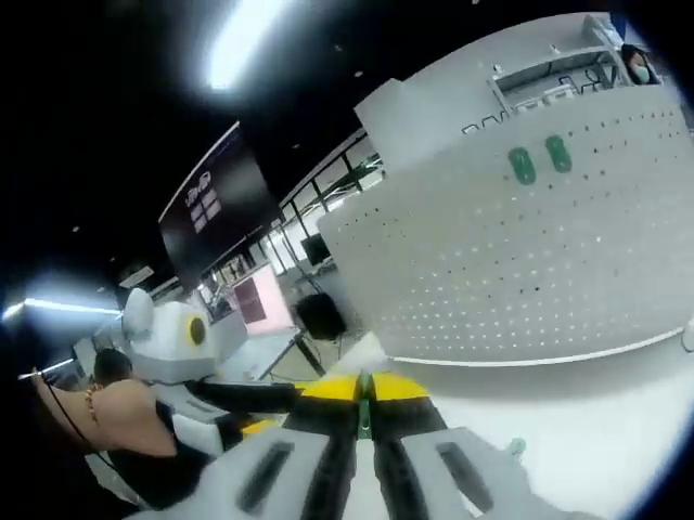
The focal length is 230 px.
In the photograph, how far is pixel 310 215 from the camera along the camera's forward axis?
5.34 m

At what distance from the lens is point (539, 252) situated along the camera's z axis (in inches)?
8.97

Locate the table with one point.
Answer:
(607, 433)

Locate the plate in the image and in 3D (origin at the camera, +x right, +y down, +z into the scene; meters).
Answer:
(521, 282), at (0.220, 0.023, 0.260)

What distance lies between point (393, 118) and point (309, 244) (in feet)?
6.51

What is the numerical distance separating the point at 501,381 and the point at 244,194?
74.0 cm

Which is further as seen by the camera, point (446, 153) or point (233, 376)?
point (233, 376)

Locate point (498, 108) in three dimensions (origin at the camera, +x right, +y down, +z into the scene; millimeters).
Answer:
(1520, -1739, 1752)

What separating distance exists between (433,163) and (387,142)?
279.8 cm

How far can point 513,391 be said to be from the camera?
268 mm

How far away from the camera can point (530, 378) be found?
26.6 cm

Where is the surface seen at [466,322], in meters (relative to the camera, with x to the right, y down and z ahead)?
(0.177, 0.095, 0.348)

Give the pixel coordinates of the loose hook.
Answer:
(516, 446)

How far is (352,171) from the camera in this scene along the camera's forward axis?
160.94 inches

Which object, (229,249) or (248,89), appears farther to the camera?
(248,89)

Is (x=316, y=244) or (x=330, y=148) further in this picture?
(x=330, y=148)

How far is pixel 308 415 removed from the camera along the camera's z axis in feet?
0.21

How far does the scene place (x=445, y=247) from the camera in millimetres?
318

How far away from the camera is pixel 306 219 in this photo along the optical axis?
5491 mm

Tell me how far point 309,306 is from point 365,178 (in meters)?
2.56
